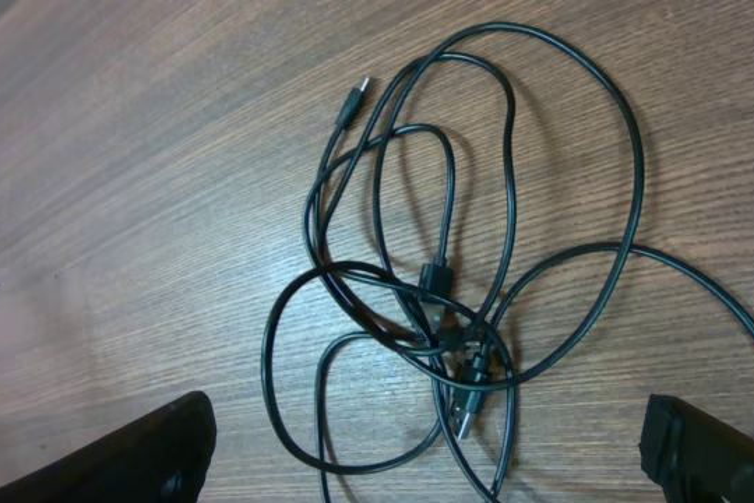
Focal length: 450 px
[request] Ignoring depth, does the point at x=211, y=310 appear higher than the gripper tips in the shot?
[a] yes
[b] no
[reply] [a]
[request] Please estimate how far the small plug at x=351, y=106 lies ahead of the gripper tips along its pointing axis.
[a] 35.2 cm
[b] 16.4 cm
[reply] [b]
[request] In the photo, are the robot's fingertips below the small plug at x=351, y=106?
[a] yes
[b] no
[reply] [a]
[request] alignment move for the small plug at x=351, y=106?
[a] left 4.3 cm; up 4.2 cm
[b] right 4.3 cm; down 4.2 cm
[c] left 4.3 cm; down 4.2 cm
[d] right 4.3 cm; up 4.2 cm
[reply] [a]
